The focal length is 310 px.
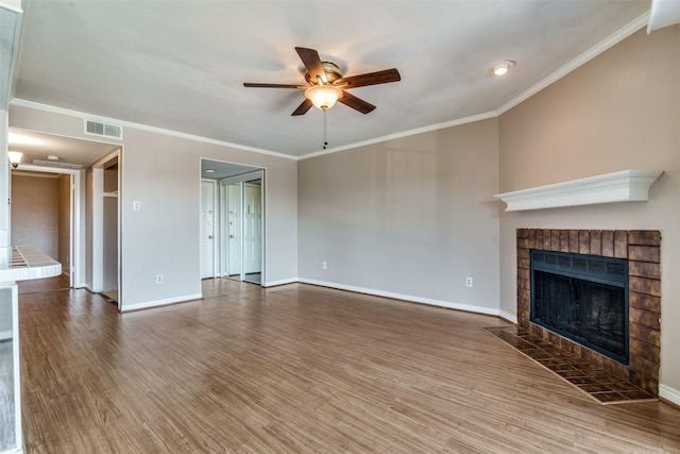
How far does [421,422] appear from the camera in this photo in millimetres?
1832

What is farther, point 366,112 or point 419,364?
point 366,112

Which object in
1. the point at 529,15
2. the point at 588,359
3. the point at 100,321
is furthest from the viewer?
the point at 100,321

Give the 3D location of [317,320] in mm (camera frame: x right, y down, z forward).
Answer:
(-282, 1153, 3814)

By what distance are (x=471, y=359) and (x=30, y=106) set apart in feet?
17.3

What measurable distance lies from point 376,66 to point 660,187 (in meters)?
2.24

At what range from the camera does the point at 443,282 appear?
14.1 feet

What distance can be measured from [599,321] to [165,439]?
10.8 feet

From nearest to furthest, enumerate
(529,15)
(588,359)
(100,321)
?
(529,15)
(588,359)
(100,321)

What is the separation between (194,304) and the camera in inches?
180

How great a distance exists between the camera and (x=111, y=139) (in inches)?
159

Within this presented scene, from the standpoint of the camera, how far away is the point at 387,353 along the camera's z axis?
2824 mm

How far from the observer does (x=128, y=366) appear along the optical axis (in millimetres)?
2578

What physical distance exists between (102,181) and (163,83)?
11.6ft

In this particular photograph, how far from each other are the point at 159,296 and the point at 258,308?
1.47 metres

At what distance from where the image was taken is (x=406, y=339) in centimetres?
316

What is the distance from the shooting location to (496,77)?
295cm

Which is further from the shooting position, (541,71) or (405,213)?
(405,213)

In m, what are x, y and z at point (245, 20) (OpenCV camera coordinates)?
(-0.64, -1.40, 2.11)

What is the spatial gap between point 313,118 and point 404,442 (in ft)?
11.7

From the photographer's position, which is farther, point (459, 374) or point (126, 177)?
point (126, 177)

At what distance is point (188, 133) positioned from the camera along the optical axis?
4.64 metres

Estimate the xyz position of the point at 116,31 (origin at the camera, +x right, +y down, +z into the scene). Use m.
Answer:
(-1.60, -1.40, 2.21)
